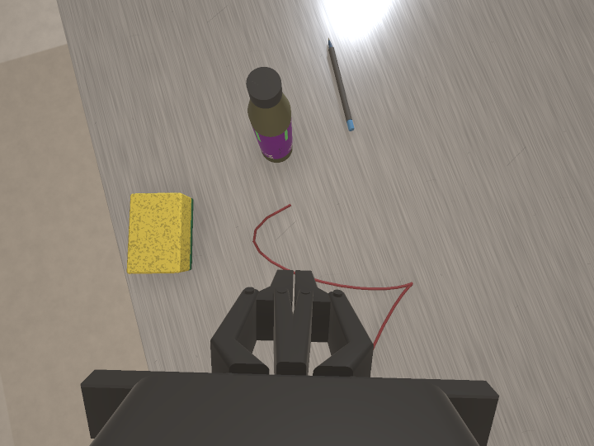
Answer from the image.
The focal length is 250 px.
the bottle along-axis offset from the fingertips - 10.9 centimeters
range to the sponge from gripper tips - 21.9 centimeters
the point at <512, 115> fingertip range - 41.0 centimeters
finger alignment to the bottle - 2.3 centimeters left, 11.8 centimeters up
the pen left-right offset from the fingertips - 6.3 centimeters right
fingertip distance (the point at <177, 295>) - 24.0 centimeters
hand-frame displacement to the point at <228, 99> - 9.5 centimeters left, 16.4 centimeters up, 24.2 centimeters forward
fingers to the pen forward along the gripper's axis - 23.9 centimeters
